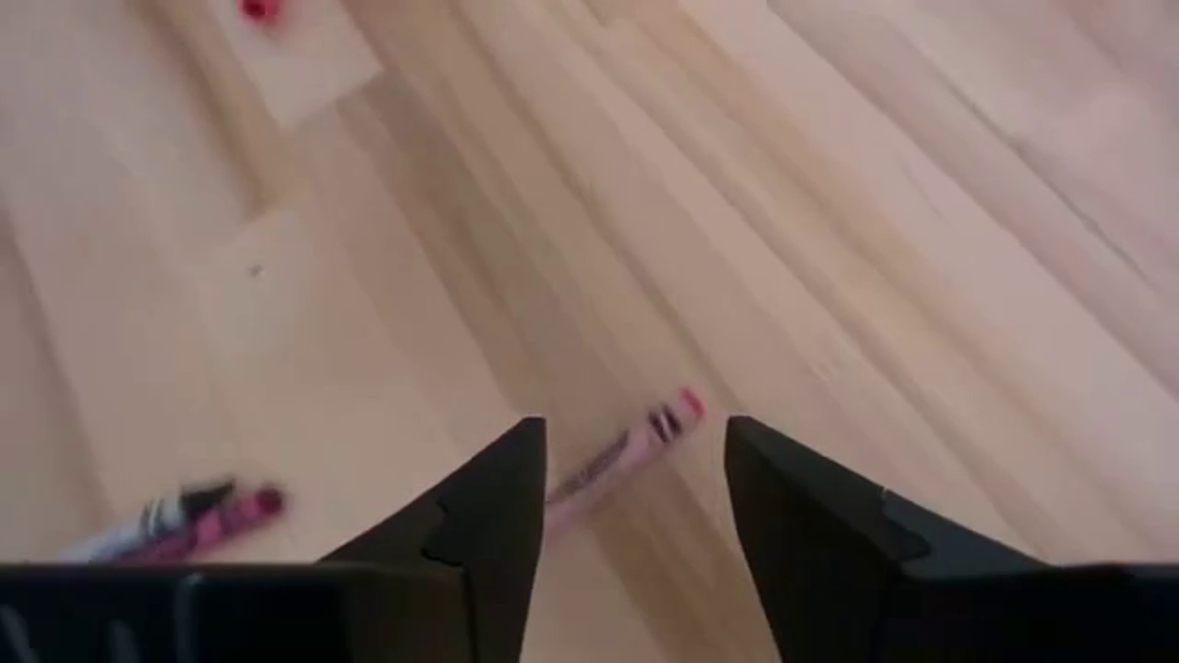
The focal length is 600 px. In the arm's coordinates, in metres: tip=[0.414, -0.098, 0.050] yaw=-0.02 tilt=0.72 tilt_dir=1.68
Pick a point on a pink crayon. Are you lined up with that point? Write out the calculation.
Pink crayon: at (649, 439)
Spot straight below the gripper: (646, 472)
Gap right in the picture ≈ 0.002 m
Gap up in the picture ≈ 0.008 m
Picture right, in the arm's axes = (cos(yaw), sin(yaw)) = (cos(-0.02), sin(-0.02)) = (1.000, -0.020)
Picture up, in the arm's axes = (-sin(yaw), cos(yaw)) = (0.020, 1.000)
Move = gap right × picture right + gap up × picture up = 0.002 × (1.000, -0.020) + 0.008 × (0.020, 1.000) = (0.002, 0.008) m
Goal = tip + move = (0.414, -0.098) + (0.002, 0.008) = (0.416, -0.090) m
Distance to move = √(0.002² + 0.008²) = 0.008 m
Lined up (within 0.02 m)? 0.008 < 0.02, so yes
